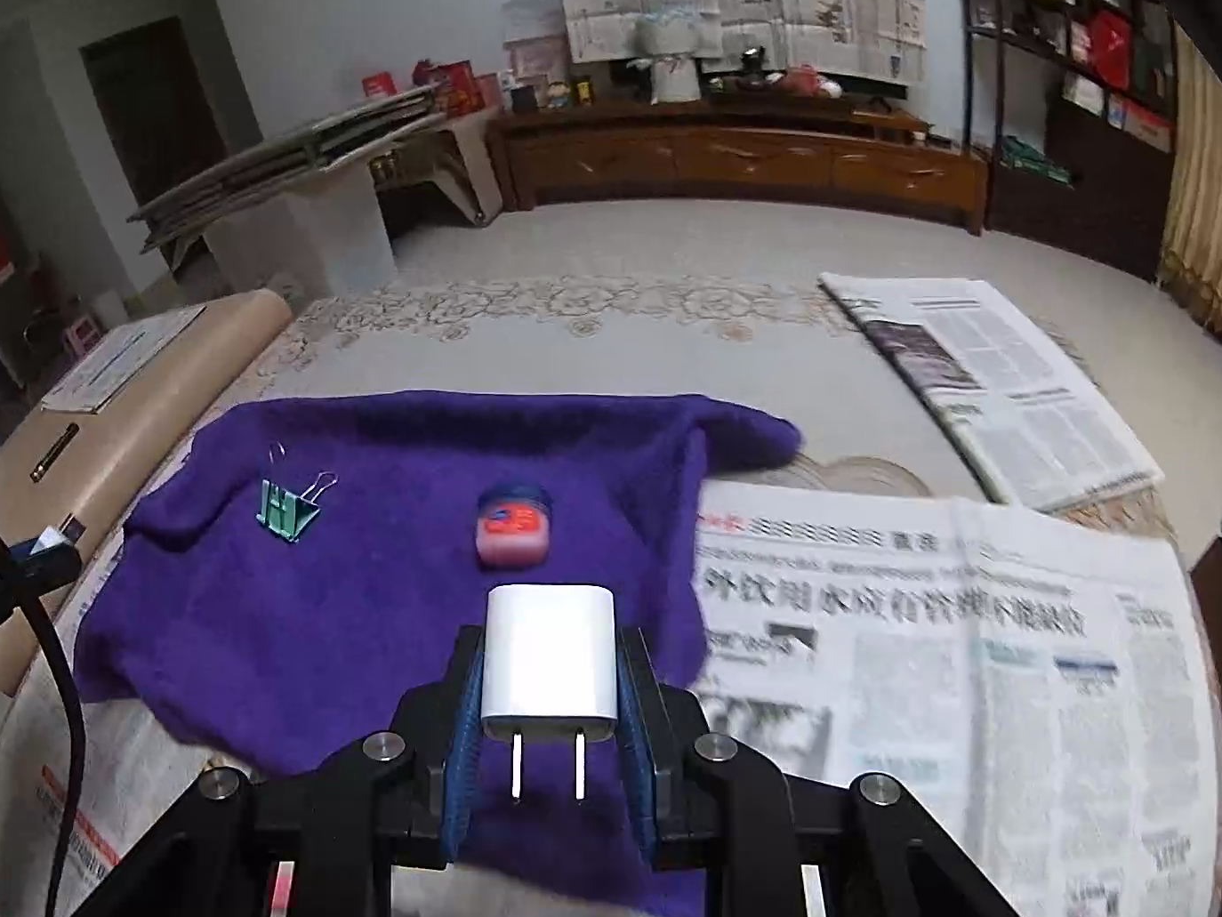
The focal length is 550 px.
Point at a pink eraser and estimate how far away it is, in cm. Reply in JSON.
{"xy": [512, 532], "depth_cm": 24.5}
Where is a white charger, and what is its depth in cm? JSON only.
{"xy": [550, 662], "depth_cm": 10.1}
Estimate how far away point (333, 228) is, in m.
1.317
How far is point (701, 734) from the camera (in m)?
0.080
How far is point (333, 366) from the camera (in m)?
0.441
